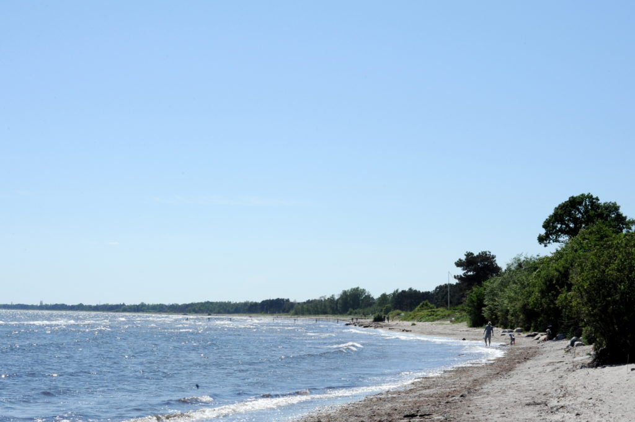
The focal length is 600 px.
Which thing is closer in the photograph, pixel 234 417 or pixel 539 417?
pixel 539 417

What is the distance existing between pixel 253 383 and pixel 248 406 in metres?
9.26

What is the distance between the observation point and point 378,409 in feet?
65.0

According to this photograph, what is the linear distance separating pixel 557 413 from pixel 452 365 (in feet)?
66.0

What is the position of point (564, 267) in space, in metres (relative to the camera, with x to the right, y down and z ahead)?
(18.21, 4.16, 44.22)

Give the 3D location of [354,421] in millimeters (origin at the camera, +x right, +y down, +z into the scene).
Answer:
(1088, 6220, 17703)

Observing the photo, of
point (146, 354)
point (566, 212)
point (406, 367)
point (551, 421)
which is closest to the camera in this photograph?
point (551, 421)

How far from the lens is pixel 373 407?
67.5 feet

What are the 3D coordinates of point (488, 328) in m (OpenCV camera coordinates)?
(14.07, 9.70, 49.41)

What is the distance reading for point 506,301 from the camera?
62.8 m

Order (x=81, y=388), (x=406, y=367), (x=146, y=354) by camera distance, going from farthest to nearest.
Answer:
1. (x=146, y=354)
2. (x=406, y=367)
3. (x=81, y=388)

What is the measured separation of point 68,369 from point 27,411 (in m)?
18.7

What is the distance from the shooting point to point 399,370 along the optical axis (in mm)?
35656

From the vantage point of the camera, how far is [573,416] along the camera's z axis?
48.9 ft

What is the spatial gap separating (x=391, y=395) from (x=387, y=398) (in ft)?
2.69

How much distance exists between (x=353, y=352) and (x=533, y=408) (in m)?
37.3

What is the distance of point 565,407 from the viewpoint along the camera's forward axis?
16219 mm

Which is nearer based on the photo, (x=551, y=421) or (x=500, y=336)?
(x=551, y=421)

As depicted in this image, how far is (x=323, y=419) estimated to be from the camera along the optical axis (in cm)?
1892

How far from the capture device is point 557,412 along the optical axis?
51.7 ft

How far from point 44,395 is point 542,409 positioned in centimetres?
2368

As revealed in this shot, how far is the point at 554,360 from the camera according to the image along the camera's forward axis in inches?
1120

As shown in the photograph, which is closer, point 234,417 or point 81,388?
point 234,417
